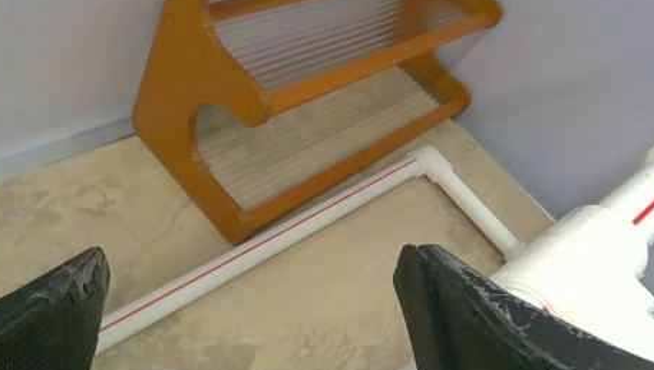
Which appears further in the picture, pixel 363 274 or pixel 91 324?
pixel 363 274

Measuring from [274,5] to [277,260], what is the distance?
276mm

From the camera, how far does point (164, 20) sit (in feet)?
1.863

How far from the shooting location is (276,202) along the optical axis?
0.660 m

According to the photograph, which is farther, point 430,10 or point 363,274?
point 430,10

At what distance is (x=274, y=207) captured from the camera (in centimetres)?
65.6

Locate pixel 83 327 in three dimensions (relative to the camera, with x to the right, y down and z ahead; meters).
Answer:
(-0.051, 0.030, 0.128)

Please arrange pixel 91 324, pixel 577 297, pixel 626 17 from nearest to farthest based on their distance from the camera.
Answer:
pixel 91 324 → pixel 577 297 → pixel 626 17

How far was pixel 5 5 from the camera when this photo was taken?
44.6cm

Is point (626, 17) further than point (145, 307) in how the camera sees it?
Yes

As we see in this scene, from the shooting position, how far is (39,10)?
1.552 feet

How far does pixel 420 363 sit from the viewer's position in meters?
0.143

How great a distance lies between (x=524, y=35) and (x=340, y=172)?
13.73 inches

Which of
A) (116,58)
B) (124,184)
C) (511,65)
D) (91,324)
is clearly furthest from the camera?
(511,65)

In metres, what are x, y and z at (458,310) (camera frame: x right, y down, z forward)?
(0.025, 0.024, 0.121)

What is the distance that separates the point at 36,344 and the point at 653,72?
32.37 inches

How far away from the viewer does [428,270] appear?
14.0 cm

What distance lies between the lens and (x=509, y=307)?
0.353ft

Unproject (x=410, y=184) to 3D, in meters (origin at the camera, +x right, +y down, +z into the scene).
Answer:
(0.106, -0.002, 0.796)

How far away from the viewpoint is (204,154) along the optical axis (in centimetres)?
69.0

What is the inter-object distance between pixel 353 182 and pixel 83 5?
0.377 meters

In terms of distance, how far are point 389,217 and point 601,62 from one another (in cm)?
35.0

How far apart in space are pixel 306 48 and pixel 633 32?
405 millimetres
